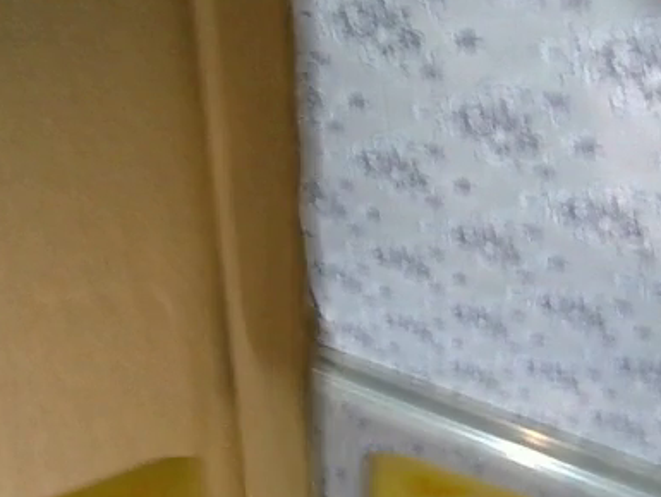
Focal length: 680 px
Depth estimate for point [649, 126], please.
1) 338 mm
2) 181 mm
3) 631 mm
1
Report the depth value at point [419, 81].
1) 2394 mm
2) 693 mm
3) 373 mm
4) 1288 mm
3
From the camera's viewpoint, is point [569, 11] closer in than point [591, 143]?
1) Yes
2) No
1
